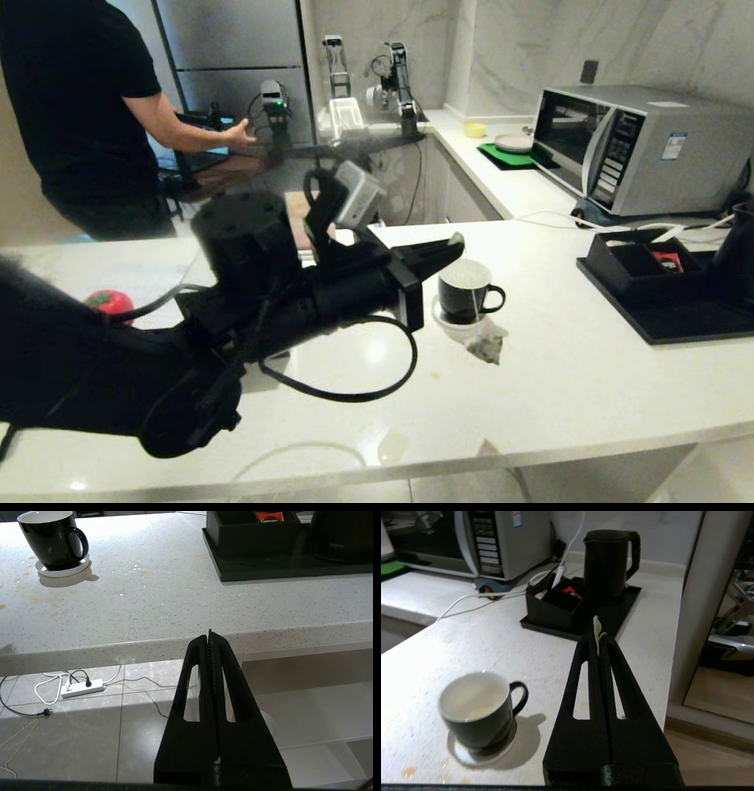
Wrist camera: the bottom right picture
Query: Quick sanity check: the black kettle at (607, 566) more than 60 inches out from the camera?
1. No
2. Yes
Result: 1
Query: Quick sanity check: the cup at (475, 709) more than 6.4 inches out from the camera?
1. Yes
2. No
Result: 1
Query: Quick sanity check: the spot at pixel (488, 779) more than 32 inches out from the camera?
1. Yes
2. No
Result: 2
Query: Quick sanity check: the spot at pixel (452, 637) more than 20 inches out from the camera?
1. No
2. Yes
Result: 2
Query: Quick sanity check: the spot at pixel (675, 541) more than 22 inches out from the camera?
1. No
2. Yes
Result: 2
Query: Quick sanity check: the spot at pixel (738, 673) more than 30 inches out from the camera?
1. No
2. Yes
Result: 2
